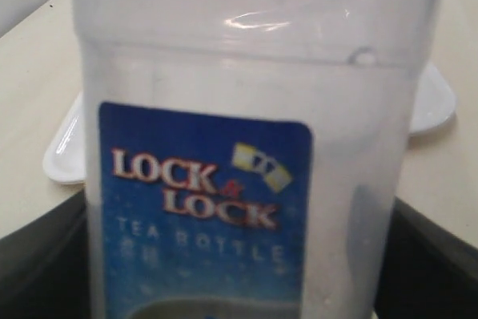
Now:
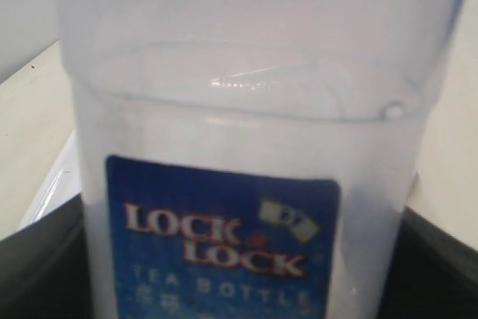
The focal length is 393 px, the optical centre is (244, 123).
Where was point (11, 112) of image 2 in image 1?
[29, 54]
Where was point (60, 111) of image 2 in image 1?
[78, 53]
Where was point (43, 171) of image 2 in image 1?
[62, 112]
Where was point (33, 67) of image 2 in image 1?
[51, 6]
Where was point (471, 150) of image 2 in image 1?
out of view
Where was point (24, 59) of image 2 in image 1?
[40, 0]
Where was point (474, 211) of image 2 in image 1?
out of view
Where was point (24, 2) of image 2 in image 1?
out of view
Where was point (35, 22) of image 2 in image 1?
out of view
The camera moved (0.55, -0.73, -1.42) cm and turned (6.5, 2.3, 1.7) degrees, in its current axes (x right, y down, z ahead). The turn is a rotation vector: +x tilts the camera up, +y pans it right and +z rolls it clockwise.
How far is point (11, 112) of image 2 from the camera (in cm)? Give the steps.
Same point in image 1: (29, 54)
Lens distortion: small
Without the rotation = (29, 54) rotated by (-6.5, -2.3, -1.7) degrees = (10, 105)
Disparity in y = 105 - 112 = -7 px, too small to triangulate
Depth ≈ 45.8 cm
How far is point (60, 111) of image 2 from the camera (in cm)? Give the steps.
Same point in image 1: (78, 53)
Lens distortion: small
Without the rotation = (78, 53) rotated by (-6.5, -2.3, -1.7) degrees = (60, 103)
Disparity in y = 103 - 111 = -8 px, too small to triangulate
Depth ≈ 43.6 cm
